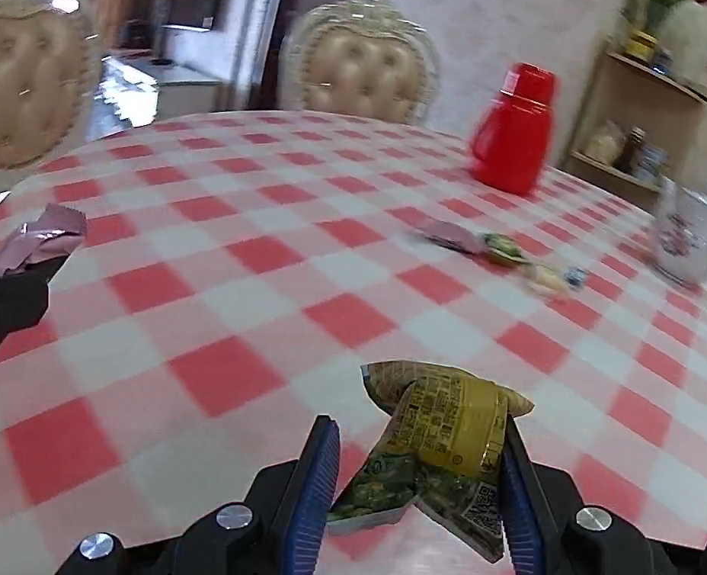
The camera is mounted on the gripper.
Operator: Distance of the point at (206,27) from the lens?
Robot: About 309.3 cm
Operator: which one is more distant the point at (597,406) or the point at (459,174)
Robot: The point at (459,174)
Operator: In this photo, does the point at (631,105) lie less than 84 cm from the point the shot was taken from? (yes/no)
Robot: No
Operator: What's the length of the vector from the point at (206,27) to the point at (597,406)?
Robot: About 372.9 cm
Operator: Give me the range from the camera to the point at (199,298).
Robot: About 33.9 cm
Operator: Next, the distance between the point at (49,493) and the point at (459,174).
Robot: About 78.5 cm
